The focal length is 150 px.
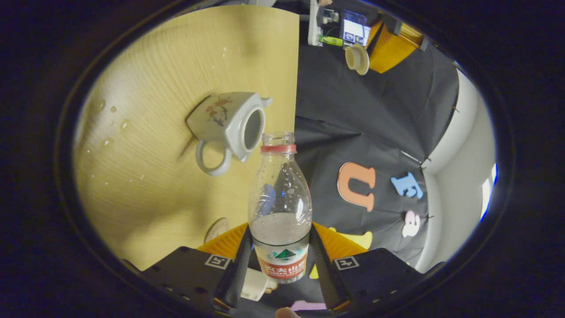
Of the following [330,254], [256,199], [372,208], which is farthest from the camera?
[372,208]

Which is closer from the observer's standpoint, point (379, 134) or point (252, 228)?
point (252, 228)

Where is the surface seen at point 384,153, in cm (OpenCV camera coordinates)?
(65.5, -13.8, 74.8)

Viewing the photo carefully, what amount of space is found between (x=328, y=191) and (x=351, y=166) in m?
0.218

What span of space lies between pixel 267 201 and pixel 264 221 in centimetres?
1.9

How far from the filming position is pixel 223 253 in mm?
83

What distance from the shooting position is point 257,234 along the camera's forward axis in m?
0.114

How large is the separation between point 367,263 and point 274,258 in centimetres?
8.4

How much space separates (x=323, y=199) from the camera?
742 mm

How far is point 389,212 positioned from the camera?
656mm

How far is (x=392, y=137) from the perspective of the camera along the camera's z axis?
30.22 inches

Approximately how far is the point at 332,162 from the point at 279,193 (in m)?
0.741

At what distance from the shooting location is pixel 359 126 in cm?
81.1

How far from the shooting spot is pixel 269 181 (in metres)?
0.112

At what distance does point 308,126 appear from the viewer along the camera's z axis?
84.8cm

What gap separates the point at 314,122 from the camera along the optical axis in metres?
0.848

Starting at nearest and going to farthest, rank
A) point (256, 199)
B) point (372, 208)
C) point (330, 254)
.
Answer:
point (330, 254)
point (256, 199)
point (372, 208)

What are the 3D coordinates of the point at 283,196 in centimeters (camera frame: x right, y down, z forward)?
(0.2, 2.0, 11.0)

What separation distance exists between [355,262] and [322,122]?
91.6 centimetres

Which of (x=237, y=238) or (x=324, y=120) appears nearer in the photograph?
(x=237, y=238)

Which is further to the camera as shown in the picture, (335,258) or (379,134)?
(379,134)

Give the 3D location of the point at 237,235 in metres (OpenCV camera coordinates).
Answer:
(-0.038, 0.062, 0.113)

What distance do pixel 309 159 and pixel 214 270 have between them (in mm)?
805
